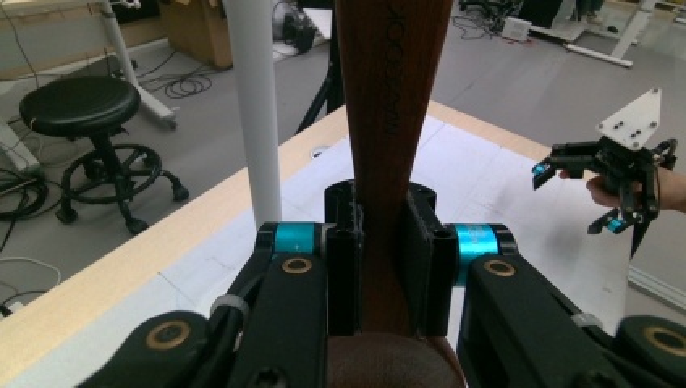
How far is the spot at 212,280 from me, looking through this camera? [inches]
17.3 inches

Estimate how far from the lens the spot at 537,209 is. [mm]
592 millimetres

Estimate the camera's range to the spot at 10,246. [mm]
1176 millimetres

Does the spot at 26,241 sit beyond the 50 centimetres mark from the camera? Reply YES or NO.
YES

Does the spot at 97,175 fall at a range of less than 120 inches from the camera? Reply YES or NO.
YES

